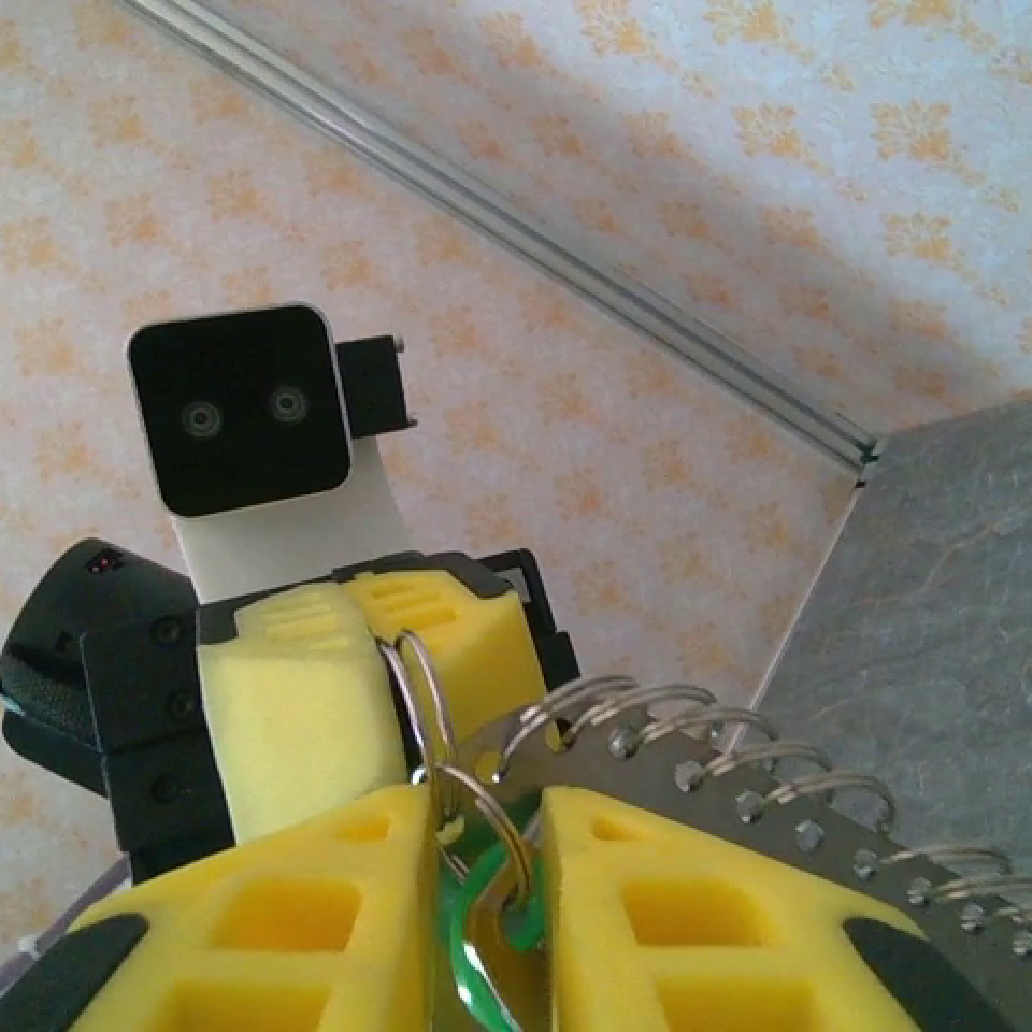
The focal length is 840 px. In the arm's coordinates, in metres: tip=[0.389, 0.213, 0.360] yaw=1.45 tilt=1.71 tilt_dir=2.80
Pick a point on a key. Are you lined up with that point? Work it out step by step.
Key: at (484, 942)
Spot straight below the gripper: (495, 825)
Offset right in the picture ≈ -0.010 m
Offset up in the picture ≈ -0.005 m
Picture right, in the arm's axes = (cos(yaw), sin(yaw)) = (cos(1.45), sin(1.45)) = (0.121, 0.993)
Picture up, in the arm's axes = (-sin(yaw), cos(yaw)) = (-0.993, 0.121)
Move = offset right × picture right + offset up × picture up = -0.010 × (0.121, 0.993) + (-0.005) × (-0.993, 0.121) = (0.004, -0.011) m
Goal = tip + move = (0.389, 0.213) + (0.004, -0.011) = (0.393, 0.202) m
Length of the move = √(0.004² + (-0.011)²) = 0.012 m
Lined up (within 0.02 m)? 0.012 < 0.02, so yes
